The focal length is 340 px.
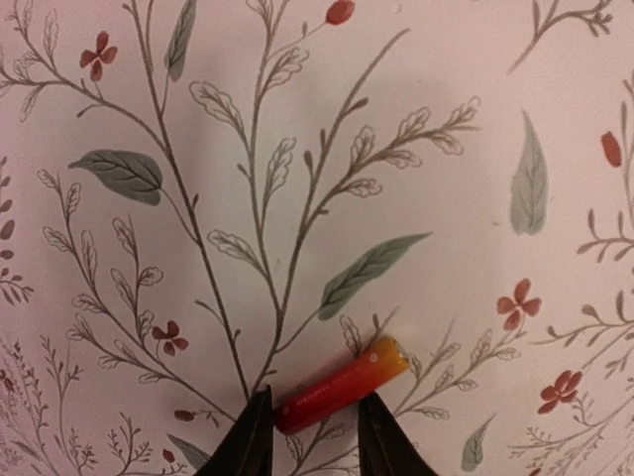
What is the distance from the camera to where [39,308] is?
0.098m

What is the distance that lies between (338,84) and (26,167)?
10.5cm

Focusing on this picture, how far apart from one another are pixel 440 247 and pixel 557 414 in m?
0.087

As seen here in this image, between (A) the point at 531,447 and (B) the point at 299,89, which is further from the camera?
(A) the point at 531,447

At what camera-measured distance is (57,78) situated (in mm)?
77

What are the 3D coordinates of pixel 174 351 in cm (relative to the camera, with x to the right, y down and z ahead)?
(-4.3, 3.6, 9.5)

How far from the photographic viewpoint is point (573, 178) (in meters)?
0.073

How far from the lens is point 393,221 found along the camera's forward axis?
80mm

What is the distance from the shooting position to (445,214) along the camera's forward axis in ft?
0.257

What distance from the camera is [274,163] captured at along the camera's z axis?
0.079m

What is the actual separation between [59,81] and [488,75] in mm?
122

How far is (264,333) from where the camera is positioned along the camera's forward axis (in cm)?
9.0

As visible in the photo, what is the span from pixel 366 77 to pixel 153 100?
54mm

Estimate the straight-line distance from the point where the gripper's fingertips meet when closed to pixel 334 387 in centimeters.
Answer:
1.2

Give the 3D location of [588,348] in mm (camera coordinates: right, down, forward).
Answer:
(93, 39, 84)

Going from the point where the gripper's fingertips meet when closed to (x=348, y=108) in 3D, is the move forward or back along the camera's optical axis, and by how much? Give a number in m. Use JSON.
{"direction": "back", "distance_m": 0.019}

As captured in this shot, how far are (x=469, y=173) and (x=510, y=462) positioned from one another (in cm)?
11.5

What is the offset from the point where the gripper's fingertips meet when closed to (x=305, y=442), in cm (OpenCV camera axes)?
(-0.3, 1.9, 0.6)

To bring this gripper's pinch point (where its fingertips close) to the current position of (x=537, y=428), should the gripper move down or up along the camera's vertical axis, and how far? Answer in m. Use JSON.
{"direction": "down", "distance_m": 0.021}

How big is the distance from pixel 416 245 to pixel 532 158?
0.127 feet

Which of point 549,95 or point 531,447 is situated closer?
point 549,95

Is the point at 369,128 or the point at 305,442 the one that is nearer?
the point at 369,128

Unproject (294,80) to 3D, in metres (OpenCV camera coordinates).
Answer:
(-0.005, -0.036, 0.074)

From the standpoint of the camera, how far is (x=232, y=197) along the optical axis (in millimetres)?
82

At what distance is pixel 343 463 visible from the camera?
0.332 ft
